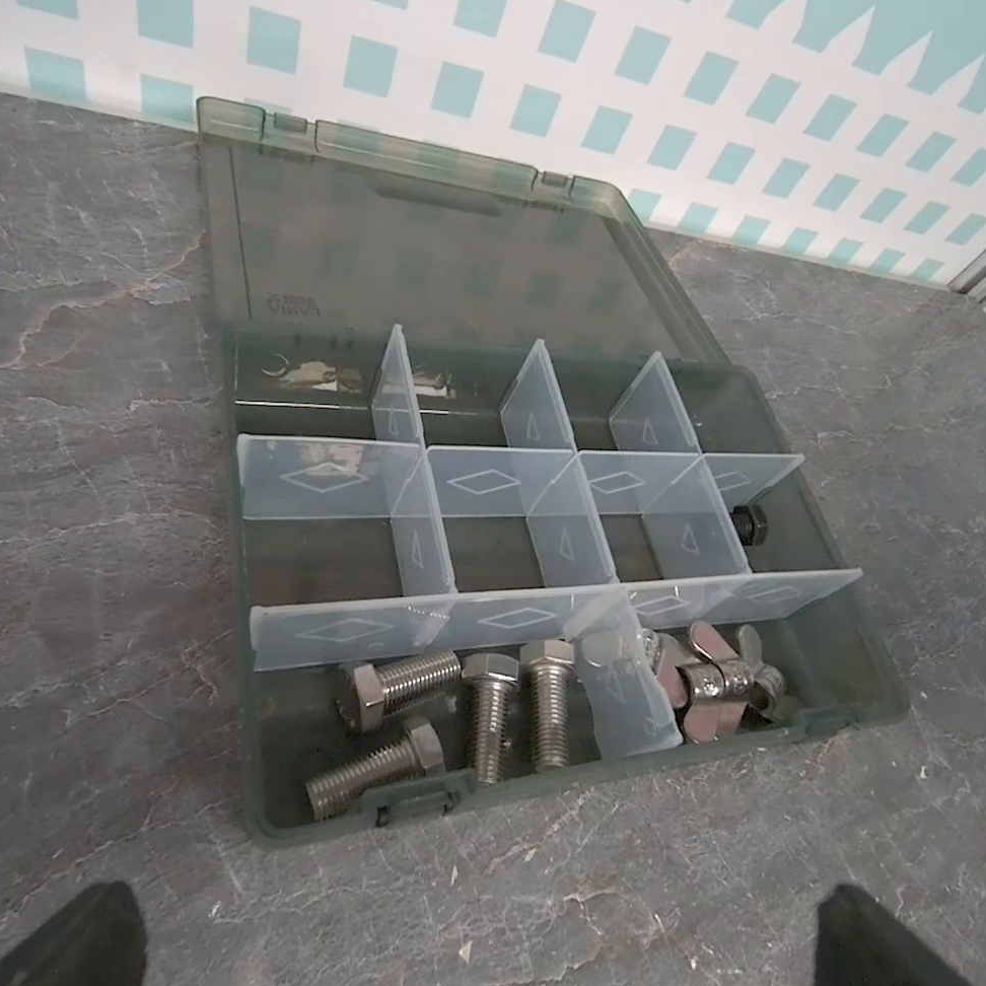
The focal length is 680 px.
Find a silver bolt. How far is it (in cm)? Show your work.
Pixel: (412, 756)
Opposite edges: (307, 792), (439, 739)
Apparent size = sqrt((439 - 307)^2 + (792 - 739)^2) = 142 px
True size ≈ 5.0 cm
Distance from the camera = focal length * true size / apparent size = 680 * 5.0 / 142 = 23.9 cm
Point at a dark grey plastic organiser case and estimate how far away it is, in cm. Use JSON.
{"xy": [426, 451], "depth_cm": 27.7}
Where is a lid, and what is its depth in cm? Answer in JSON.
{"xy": [371, 232], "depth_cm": 41.7}
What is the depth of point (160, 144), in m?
0.392
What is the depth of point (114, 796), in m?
0.235
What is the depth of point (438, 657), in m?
0.281
